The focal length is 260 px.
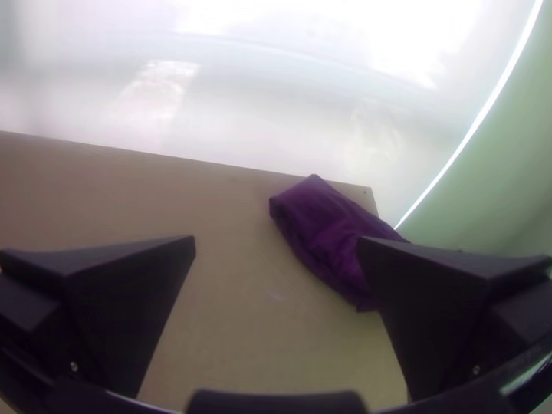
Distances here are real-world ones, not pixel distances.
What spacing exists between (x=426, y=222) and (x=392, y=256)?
1.011 meters

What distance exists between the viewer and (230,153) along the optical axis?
0.678m

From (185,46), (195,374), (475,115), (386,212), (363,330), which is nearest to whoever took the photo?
(195,374)

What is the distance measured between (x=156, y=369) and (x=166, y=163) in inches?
15.63

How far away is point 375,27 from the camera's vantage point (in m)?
0.403

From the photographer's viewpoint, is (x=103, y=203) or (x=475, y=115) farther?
(x=475, y=115)

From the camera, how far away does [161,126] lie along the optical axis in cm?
60.6

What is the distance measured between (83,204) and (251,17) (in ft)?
1.605

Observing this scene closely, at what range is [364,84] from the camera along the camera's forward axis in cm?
50.9

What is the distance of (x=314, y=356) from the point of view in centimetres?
35.1

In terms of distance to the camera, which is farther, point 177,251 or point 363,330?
point 363,330

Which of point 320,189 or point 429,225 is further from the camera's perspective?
point 429,225

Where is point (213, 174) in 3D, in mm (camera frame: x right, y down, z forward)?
(-128, -65, 526)

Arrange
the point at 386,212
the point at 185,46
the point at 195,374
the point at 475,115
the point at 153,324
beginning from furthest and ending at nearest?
the point at 386,212 → the point at 475,115 → the point at 185,46 → the point at 195,374 → the point at 153,324

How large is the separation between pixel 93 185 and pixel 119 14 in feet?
1.217

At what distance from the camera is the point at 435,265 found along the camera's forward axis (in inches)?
2.31

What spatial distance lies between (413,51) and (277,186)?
41.9 centimetres

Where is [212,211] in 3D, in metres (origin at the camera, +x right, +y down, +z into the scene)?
(-0.115, 0.009, 0.474)

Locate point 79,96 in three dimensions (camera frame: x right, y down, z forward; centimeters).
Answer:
(-53.8, -27.8, 51.9)

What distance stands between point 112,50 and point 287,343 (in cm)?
68.0

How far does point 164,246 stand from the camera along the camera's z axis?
3.24 inches

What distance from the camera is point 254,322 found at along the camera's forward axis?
0.370 meters

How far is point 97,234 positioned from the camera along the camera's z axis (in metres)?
0.388
